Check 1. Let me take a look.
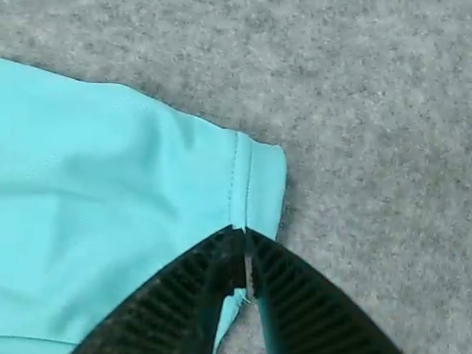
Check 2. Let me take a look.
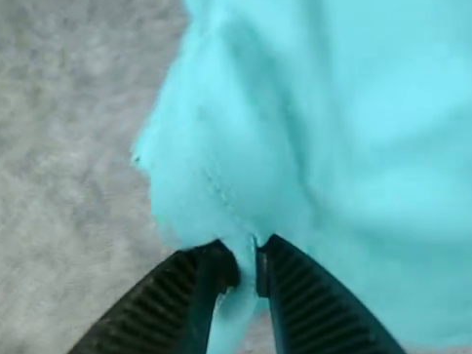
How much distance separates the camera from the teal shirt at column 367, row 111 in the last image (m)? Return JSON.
{"estimate_m": 0.146}
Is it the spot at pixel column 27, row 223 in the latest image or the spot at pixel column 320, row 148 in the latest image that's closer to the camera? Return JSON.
{"estimate": "spot at pixel column 320, row 148 in the latest image"}
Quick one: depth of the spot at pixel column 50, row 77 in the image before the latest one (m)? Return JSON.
{"estimate_m": 0.206}
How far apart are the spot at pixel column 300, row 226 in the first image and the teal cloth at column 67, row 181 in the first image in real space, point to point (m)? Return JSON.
{"estimate_m": 0.116}
